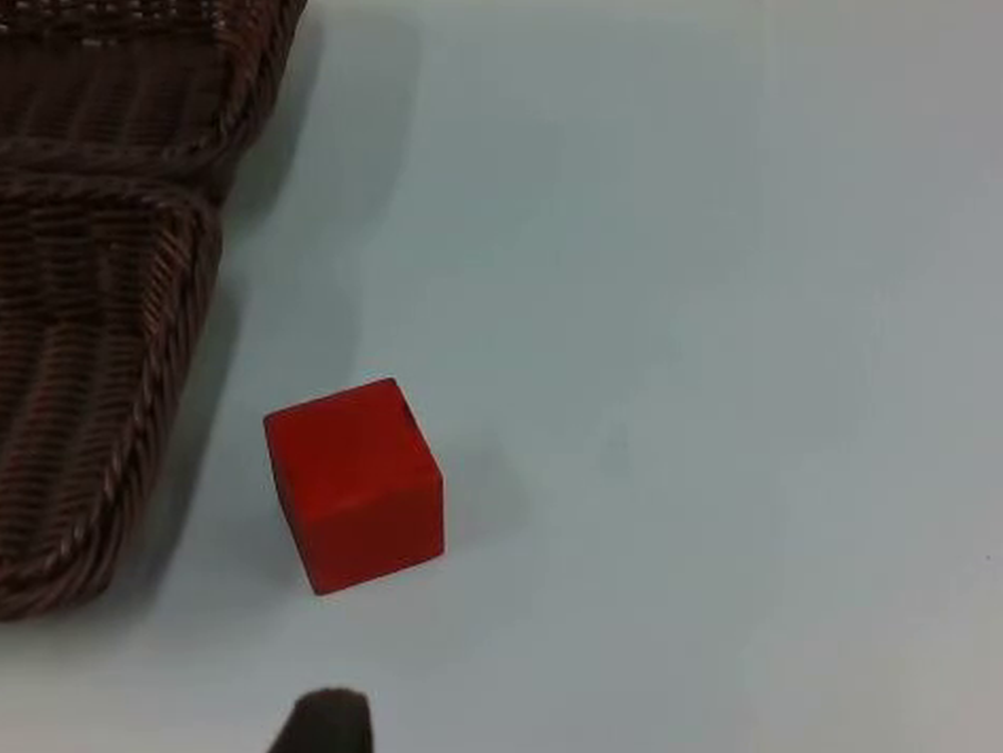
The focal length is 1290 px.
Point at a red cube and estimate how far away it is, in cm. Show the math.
Position in the image: (357, 484)
Edge pixels: (331, 395), (388, 573)
Span in the image = sqrt((388 - 331)^2 + (573 - 395)^2) = 187 px
Real span: about 6.6 cm
Depth = focal length * real span / span in the image = 1290 * 6.6 / 187 = 45.5 cm
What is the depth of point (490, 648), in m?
0.441
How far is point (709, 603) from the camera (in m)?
0.449
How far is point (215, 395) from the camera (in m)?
0.521
